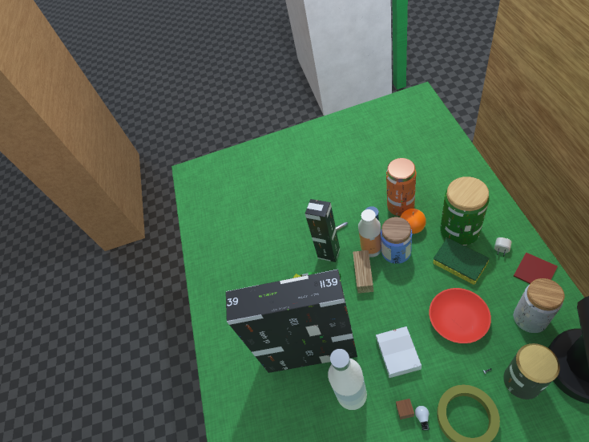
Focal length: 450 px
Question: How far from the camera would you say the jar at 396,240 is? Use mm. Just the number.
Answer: 960

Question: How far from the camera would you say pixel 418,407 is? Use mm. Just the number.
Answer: 849

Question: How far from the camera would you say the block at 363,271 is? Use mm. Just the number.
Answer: 1010

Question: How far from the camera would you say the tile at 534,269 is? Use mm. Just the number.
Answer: 970

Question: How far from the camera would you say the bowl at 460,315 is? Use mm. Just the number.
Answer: 945

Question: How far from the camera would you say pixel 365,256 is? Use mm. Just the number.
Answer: 1030

